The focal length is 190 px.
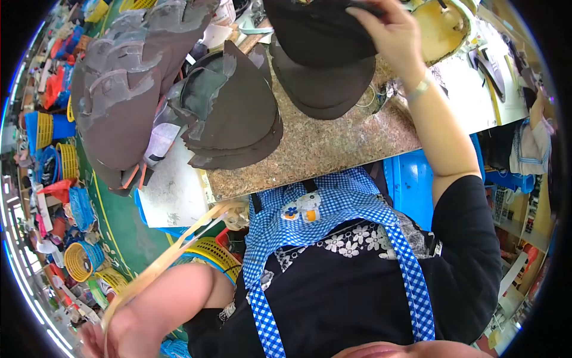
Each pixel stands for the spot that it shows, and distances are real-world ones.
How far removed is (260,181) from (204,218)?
0.134 meters

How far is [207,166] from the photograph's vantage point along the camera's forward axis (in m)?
0.347

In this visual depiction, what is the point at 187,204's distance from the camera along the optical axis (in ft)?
1.196

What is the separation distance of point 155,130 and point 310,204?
324 millimetres

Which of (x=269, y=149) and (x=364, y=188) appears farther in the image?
(x=364, y=188)

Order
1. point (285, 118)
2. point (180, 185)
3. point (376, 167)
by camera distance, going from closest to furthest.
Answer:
point (285, 118)
point (180, 185)
point (376, 167)

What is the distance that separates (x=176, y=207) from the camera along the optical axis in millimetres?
368

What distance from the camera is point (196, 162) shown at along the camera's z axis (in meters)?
0.345

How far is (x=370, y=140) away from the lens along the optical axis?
0.316 m

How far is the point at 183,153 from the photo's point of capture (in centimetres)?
34.2

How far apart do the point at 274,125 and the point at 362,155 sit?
0.570 feet

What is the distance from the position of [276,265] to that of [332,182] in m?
0.236

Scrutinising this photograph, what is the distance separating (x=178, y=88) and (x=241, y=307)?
368mm

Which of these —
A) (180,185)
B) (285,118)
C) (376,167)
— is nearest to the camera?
(285,118)

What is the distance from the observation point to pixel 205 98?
29.9 centimetres

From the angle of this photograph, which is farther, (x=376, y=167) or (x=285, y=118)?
(x=376, y=167)

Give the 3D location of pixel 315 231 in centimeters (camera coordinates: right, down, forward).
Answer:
(4.5, 6.9, 22.6)

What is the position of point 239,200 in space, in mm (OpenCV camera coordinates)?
(-113, 65, 507)

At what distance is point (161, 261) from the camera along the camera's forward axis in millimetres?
201

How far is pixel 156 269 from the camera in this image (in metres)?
0.188

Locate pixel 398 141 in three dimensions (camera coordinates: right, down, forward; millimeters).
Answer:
(237, -72, 310)

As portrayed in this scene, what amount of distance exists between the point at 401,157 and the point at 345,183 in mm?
364

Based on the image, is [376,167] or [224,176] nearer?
[224,176]
